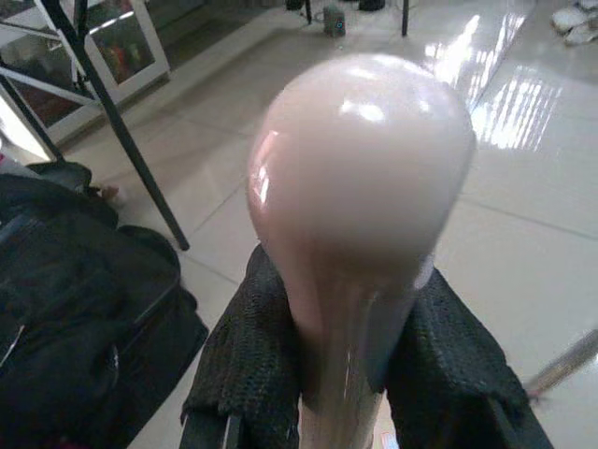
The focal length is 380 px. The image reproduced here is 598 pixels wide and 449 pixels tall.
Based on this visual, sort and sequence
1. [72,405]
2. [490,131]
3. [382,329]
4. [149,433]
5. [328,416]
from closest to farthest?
1. [382,329]
2. [328,416]
3. [72,405]
4. [149,433]
5. [490,131]

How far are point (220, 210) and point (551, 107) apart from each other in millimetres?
1101

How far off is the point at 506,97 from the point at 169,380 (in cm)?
132.1

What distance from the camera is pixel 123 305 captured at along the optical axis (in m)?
0.677

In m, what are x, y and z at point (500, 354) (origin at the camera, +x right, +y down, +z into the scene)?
(0.032, 0.021, 0.062)

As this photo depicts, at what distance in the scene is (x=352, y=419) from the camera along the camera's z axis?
0.081 metres

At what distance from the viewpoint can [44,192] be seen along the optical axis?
0.885 m

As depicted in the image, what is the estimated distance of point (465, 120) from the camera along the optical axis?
6.5 cm

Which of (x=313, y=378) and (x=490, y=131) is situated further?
(x=490, y=131)

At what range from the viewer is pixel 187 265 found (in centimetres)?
98.9

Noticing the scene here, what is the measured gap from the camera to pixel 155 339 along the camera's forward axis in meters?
0.707

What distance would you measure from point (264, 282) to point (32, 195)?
1.011 m

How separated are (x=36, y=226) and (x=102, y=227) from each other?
0.145 m

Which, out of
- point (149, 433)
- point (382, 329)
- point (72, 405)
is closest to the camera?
point (382, 329)

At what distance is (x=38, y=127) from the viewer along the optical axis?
1.121 meters

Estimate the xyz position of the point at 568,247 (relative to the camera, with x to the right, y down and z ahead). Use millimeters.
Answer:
(611, 46, 871)

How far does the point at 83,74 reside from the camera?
0.708m

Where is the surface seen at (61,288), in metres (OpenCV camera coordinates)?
(-0.418, 0.107, 0.665)

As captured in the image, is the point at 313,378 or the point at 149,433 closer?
the point at 313,378

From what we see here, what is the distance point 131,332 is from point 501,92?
4.420ft

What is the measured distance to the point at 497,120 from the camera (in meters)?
1.212
